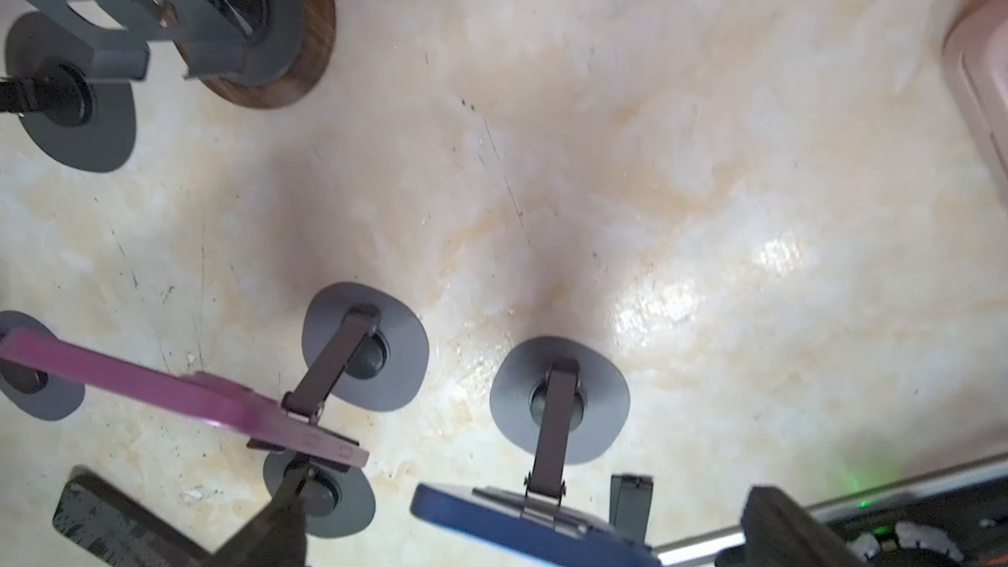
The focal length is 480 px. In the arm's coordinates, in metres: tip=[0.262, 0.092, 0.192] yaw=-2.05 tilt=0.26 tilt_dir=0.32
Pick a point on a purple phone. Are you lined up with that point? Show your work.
Purple phone: at (187, 400)
Spot straight below the gripper: (582, 257)
Gap right in the image ≈ -0.089 m
Gap up in the image ≈ 0.007 m (measured parallel to the ground, though from here the point appears below the landing spot)
Image right, in the arm's axes = (cos(yaw), sin(yaw)) = (cos(-2.05), sin(-2.05)) = (-0.461, -0.887)
Image up, in the arm's axes = (-sin(yaw), cos(yaw)) = (0.887, -0.461)
Move = gap right * image right + gap up * image up = -0.089 * (-0.461, -0.887) + 0.007 * (0.887, -0.461) = (0.047, 0.076) m
New position = tip + move = (0.262, 0.092) + (0.047, 0.076) = (0.309, 0.168) m
Length of the move = sqrt(0.047^2 + 0.076^2) = 0.089 m
Lined up (within 0.02 m)? 0.089 >= 0.02, so no
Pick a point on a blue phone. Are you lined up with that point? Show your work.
Blue phone: at (538, 534)
Spot straight below the gripper: (582, 257)
Gap right in the image ≈ 0.001 m
Gap up in the image ≈ -0.020 m
Image right, in the arm's axes = (cos(yaw), sin(yaw)) = (cos(-2.05), sin(-2.05)) = (-0.461, -0.887)
Image up, in the arm's axes = (-sin(yaw), cos(yaw)) = (0.887, -0.461)
Move = gap right * image right + gap up * image up = 0.001 * (-0.461, -0.887) + (-0.020) * (0.887, -0.461) = (-0.018, 0.008) m
New position = tip + move = (0.262, 0.092) + (-0.018, 0.008) = (0.244, 0.100) m
Length of the move = sqrt((-0.018)^2 + 0.008^2) = 0.01970 m
Lined up (within 0.02 m)? 0.01970 < 0.02, so yes
